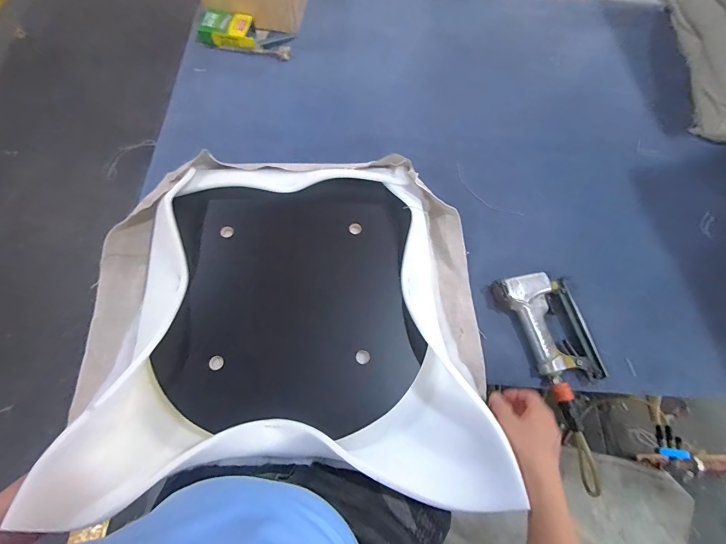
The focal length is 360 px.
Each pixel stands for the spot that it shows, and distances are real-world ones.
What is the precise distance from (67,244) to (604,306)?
1.806 m

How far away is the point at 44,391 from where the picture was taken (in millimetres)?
1282

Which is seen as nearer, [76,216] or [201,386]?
[201,386]

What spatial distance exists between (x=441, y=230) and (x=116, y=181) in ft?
5.253

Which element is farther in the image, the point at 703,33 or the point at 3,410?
the point at 3,410

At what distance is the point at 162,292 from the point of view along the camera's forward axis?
54.5 cm

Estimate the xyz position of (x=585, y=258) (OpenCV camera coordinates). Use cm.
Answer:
(43.3, -2.5, 72.9)

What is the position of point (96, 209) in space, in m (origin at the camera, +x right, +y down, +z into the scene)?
(-1.126, -0.262, 1.470)

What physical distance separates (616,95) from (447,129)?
0.397 meters

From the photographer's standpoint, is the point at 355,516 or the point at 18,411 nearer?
the point at 355,516

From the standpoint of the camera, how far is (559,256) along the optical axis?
73.2cm

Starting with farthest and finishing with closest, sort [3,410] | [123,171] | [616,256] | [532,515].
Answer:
[123,171] → [3,410] → [616,256] → [532,515]

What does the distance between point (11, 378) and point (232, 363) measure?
1.375 metres

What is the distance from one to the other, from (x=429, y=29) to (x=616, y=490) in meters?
1.556

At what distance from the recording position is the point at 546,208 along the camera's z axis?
2.534 feet

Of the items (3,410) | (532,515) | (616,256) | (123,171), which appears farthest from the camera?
(123,171)

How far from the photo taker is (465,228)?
71.1cm

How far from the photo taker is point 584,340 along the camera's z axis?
2.052 feet

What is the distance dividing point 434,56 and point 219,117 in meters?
0.507

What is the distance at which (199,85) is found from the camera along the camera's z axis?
2.566 ft

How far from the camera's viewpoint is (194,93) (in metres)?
0.774

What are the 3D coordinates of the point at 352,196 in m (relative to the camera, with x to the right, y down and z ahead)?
(-0.020, -0.132, 0.632)

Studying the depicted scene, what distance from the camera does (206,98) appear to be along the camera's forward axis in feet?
2.536
